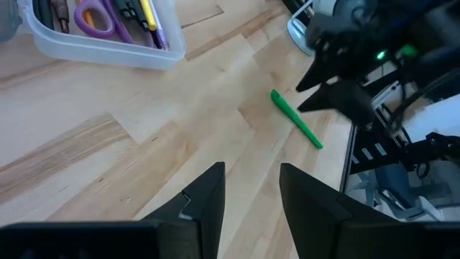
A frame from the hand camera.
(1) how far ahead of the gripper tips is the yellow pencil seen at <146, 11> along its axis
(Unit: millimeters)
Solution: approximately 198 mm
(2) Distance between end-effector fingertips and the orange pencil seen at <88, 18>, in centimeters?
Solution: approximately 22.6 cm
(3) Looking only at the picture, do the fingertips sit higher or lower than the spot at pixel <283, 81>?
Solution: lower
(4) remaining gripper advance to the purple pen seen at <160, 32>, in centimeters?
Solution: approximately 19.2 cm
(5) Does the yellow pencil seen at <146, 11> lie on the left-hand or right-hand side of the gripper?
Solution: left
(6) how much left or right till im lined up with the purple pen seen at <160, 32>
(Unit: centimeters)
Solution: left 9.3 cm
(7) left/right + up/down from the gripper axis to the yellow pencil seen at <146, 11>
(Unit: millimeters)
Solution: left 109 mm / up 95 mm
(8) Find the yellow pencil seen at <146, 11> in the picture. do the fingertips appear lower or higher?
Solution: lower
